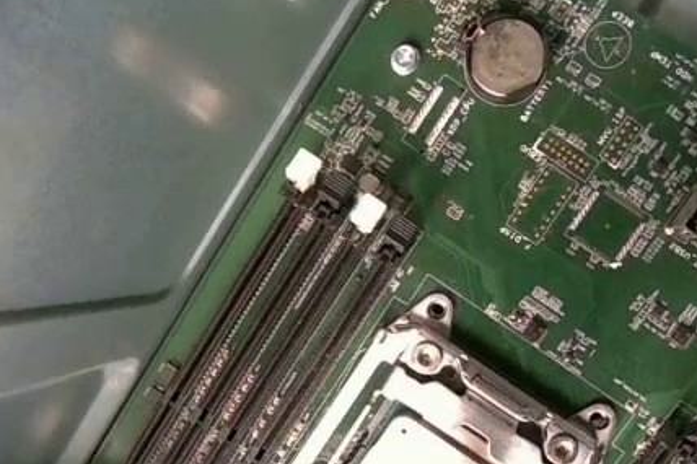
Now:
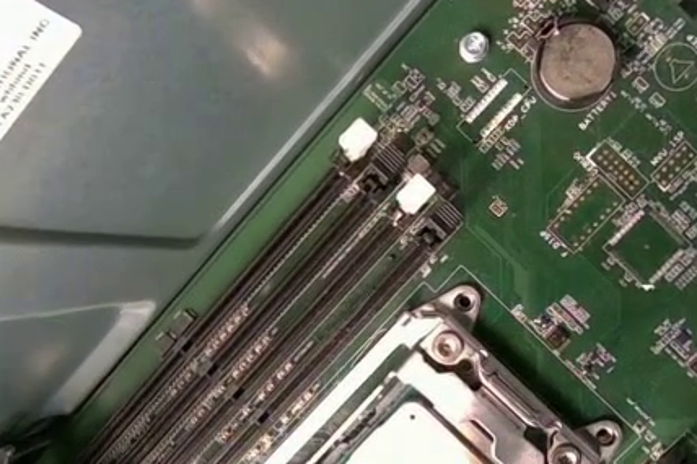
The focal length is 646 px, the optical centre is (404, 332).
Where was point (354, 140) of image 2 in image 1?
[300, 171]
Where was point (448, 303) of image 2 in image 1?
[421, 313]
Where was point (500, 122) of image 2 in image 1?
[443, 128]
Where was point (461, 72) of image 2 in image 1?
[397, 86]
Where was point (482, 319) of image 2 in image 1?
[457, 324]
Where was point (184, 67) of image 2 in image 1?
[107, 133]
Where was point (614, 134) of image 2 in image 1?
[556, 121]
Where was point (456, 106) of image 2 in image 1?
[397, 120]
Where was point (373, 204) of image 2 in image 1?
[331, 229]
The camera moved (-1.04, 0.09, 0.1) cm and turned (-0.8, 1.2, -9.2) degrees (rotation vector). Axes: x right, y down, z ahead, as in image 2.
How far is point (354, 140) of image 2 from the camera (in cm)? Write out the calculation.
Same point in image 1: (300, 171)
Lens distortion: small
With the camera's turn undone = (300, 171) rotated by (0.8, -1.2, 9.2) degrees = (314, 145)
Parallax in x = 314 − 354 = -40 px
Pixels from centre = 314 − 404 = -90 px
Depth = (focal length × move right − pixels from centre × move ahead) / parallax = (646 × (-1.04) − (-90) × 0.1) / (-40) = (-671.84 − (-9)) / (-40) = -662.84 / (-40) = 16.6 cm
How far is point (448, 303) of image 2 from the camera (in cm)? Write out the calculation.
Same point in image 1: (421, 313)
Lens distortion: small
With the camera's turn undone = (421, 313) rotated by (0.8, -1.2, 9.2) degrees = (411, 306)
Parallax in x = 411 − 448 = -37 px
Pixels from centre = 411 − 404 = 7 px
Depth = (focal length × move right − pixels from centre × move ahead) / parallax = (646 × (-1.04) − 7 × 0.1) / (-37) = (-671.84 − 0.7) / (-37) = -672.54 / (-37) = 18.2 cm
